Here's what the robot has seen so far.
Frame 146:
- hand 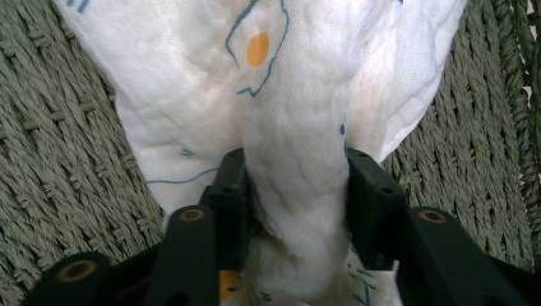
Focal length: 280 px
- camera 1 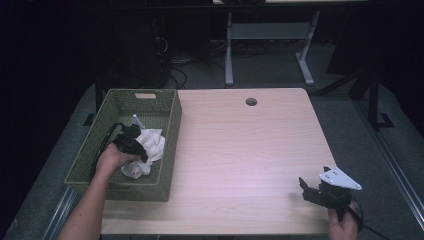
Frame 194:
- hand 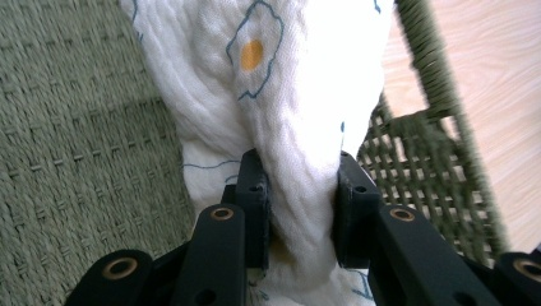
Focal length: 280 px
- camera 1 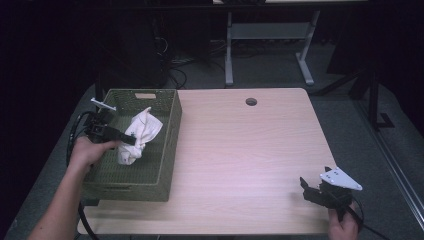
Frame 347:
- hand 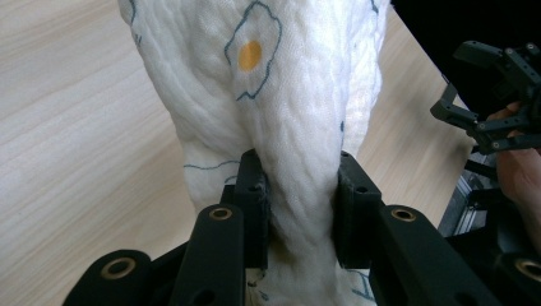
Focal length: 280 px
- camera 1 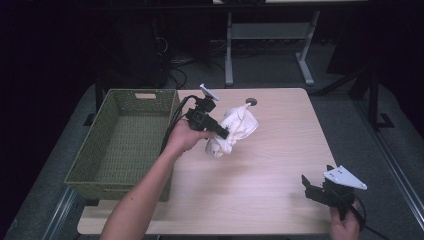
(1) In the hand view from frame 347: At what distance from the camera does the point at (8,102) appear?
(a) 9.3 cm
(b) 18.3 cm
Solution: b
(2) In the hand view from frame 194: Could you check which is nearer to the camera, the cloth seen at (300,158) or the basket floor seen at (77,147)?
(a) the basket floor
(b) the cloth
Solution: b
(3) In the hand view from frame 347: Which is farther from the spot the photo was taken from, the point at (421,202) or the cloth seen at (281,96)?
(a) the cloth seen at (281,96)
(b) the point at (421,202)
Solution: b
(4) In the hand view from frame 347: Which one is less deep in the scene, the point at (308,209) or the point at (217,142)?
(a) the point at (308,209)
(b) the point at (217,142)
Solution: a
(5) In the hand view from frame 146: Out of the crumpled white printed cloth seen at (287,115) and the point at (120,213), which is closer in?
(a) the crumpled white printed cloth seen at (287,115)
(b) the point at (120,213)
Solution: a
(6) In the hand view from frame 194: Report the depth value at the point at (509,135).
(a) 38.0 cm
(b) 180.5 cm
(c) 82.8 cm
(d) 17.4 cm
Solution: a
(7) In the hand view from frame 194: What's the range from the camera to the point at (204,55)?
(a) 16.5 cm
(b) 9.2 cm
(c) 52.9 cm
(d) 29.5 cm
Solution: b
